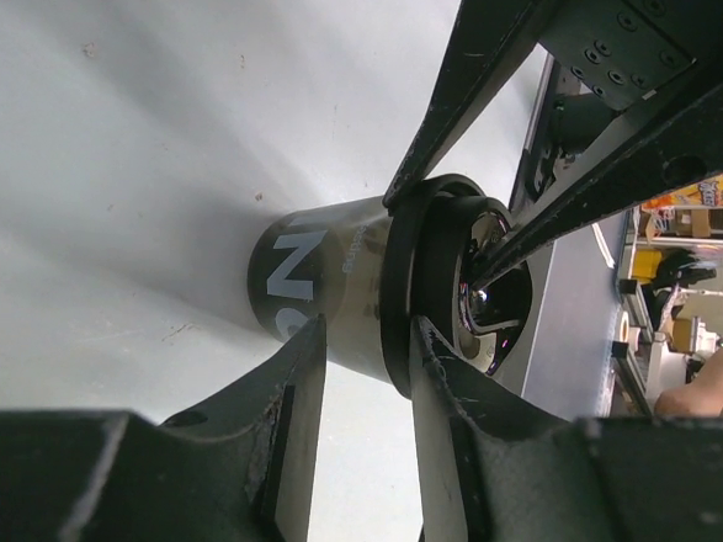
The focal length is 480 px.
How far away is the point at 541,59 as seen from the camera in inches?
20.14

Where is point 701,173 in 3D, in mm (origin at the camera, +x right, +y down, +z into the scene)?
(86, -25, 118)

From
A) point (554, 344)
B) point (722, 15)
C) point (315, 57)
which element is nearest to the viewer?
point (722, 15)

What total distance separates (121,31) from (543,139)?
0.423 meters

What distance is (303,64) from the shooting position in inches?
9.79

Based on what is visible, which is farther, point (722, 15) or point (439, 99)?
point (439, 99)

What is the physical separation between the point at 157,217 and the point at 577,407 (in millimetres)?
653

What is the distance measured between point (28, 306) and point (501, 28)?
0.551ft

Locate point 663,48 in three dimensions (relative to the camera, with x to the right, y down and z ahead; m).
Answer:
(0.084, -0.062, 0.131)

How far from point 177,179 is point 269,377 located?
13.0 centimetres

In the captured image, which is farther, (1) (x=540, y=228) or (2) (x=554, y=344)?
(2) (x=554, y=344)

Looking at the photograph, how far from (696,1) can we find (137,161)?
0.595 feet

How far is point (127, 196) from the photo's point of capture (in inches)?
7.18

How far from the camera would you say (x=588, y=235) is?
2.208 ft

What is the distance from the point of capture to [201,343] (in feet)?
0.686

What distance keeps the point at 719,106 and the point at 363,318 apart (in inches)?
4.61

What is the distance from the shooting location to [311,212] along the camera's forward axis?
0.225 meters

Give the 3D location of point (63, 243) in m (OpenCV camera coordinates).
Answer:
(-0.102, -0.010, 0.166)

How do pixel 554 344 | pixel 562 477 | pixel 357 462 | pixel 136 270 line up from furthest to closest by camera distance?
1. pixel 554 344
2. pixel 357 462
3. pixel 136 270
4. pixel 562 477

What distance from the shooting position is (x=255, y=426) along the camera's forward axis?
0.069m

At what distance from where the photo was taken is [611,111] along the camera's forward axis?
1.540 ft

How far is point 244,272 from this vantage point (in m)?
0.226

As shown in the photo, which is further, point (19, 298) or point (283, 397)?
point (19, 298)
